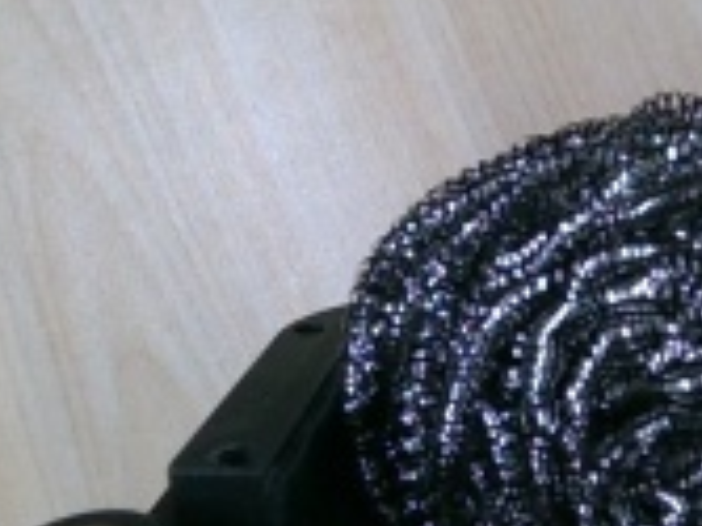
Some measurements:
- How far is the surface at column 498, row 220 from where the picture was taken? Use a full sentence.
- The surface at column 498, row 220 has a depth from the camera of 65 mm.
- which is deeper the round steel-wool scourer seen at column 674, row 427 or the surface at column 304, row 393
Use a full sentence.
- From the camera's viewpoint, the farther of the round steel-wool scourer seen at column 674, row 427 and the surface at column 304, row 393 is the surface at column 304, row 393.
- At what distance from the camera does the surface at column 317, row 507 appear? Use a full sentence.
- The surface at column 317, row 507 appears at a camera distance of 72 mm.
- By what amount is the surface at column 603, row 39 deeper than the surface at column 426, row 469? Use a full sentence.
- Subtracting the depth of the surface at column 426, row 469 from that of the surface at column 603, row 39 gives 86 mm.
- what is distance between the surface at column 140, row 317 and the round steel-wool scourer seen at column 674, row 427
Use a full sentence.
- The vector from the surface at column 140, row 317 to the round steel-wool scourer seen at column 674, row 427 has a length of 132 mm.
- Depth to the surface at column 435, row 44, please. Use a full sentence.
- The distance between the lens and the surface at column 435, row 44 is 161 mm.
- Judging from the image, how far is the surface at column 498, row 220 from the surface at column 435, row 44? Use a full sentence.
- A straight line from the surface at column 498, row 220 to the surface at column 435, row 44 would be 103 mm long.
